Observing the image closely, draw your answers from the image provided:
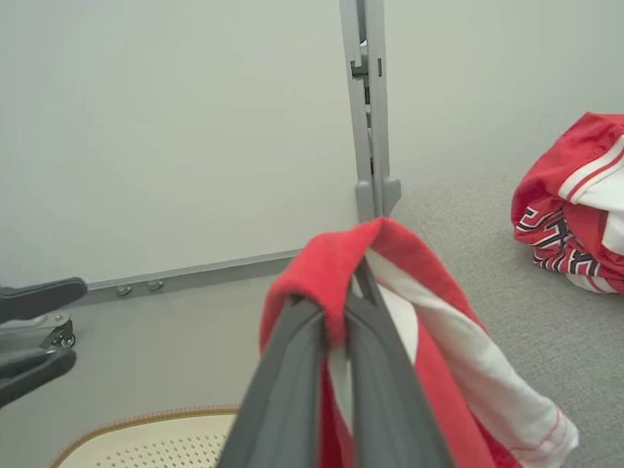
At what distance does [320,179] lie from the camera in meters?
0.848

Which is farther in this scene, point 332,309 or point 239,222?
point 239,222

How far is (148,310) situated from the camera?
37.07 inches

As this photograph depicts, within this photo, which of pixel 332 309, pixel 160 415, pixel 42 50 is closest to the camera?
pixel 332 309

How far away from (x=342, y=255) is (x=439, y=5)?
77.8cm

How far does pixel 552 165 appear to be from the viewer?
29.6 centimetres

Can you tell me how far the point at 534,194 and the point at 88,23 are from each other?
30.95 inches

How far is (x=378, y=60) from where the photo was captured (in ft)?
2.391

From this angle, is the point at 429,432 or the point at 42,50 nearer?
the point at 429,432

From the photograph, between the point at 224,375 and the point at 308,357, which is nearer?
the point at 308,357

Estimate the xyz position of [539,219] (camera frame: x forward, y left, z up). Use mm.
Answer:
(309, -195, 12)

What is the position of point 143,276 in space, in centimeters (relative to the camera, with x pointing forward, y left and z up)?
(94.4, 42.8, -10.9)

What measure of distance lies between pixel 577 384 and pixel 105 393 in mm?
798

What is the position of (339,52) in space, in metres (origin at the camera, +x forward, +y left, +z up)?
(0.719, -0.054, 0.363)

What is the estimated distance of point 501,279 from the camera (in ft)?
1.133

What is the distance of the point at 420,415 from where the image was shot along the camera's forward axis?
5.9cm

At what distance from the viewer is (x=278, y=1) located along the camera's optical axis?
66.9 cm

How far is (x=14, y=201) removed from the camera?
0.823m

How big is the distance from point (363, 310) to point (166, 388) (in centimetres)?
76.6

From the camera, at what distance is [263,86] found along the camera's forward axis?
0.741m

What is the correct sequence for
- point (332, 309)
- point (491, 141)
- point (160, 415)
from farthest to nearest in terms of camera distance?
1. point (491, 141)
2. point (160, 415)
3. point (332, 309)

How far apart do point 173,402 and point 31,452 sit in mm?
254

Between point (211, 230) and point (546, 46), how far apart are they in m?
0.840
